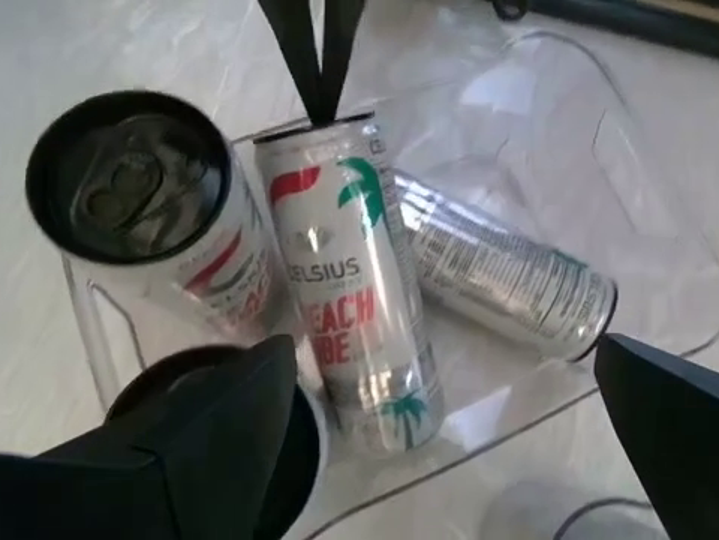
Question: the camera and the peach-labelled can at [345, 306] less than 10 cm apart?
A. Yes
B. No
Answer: B

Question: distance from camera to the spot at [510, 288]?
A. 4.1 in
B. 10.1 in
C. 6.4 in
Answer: B

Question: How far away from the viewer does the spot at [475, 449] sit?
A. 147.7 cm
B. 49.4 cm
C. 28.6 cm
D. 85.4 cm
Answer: C

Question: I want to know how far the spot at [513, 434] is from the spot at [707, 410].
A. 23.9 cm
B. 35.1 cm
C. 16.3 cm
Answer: A

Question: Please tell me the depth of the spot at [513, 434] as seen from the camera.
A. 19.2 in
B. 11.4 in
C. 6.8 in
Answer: B

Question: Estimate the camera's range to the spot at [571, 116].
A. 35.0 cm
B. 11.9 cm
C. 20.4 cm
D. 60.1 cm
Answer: A

